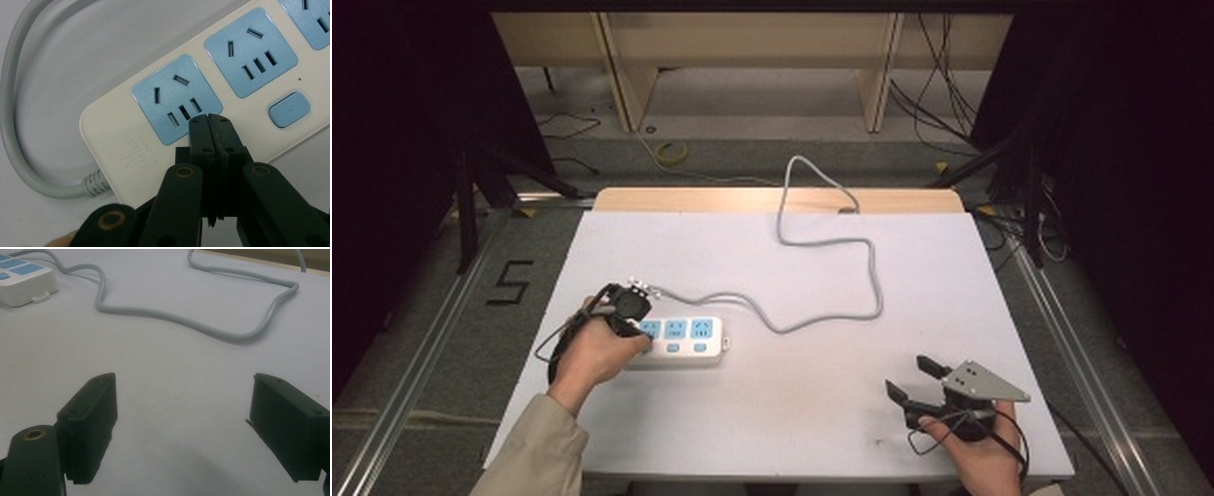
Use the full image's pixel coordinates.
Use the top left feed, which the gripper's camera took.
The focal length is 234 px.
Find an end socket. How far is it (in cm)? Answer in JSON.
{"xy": [176, 96], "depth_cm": 11.3}
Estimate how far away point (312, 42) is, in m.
0.11
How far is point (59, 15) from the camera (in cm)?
15.2
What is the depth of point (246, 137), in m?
0.11
